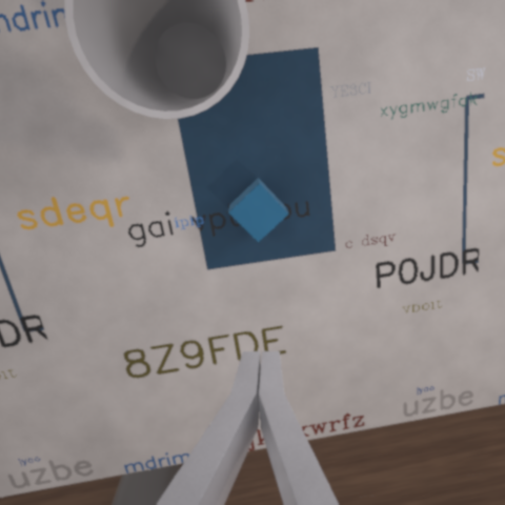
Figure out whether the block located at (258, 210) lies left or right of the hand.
Left.

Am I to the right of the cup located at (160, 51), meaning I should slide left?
Yep.

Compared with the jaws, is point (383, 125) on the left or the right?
Right.

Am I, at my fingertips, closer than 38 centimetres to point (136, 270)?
Yep.

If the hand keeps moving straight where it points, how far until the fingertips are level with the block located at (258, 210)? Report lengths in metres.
Around 0.131 metres.

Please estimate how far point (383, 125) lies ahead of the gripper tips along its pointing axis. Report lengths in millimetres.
Around 180 millimetres.

